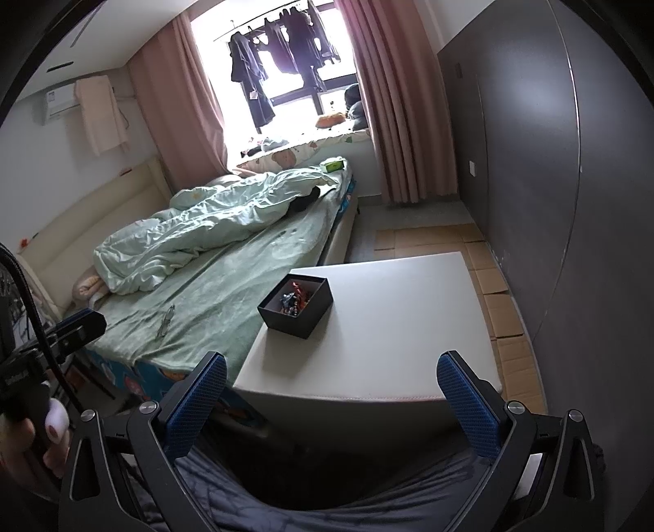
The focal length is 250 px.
1. What distance is the spot at [530, 202] from the camera at? Measure in metres.
It's about 0.64 m away.
2. What's the length of the vector from the spot at [137, 258] to the spot at [223, 190]? Measure in metres.
0.66 m or so.
3. Would you say the spot at [337, 168] lies more than 0.7 m from where the camera is?
yes
4. The spot at [223, 190] or the spot at [137, 258]: which one is nearer the camera?
The spot at [137, 258] is closest.
5. What's the camera depth reading for the spot at [236, 155]? Measure in metres.
It's roughly 2.22 m from the lens.
6. How far is the spot at [490, 354] from where the picture was taken? Measure in metres.
Maybe 0.31 m.
7. Report the depth value at the spot at [188, 129]. Measure in metres.
Looks like 1.69 m.
8. Tell me the distance between the spot at [188, 129] and the spot at [337, 168]. Measure in metres.
Around 1.48 m.
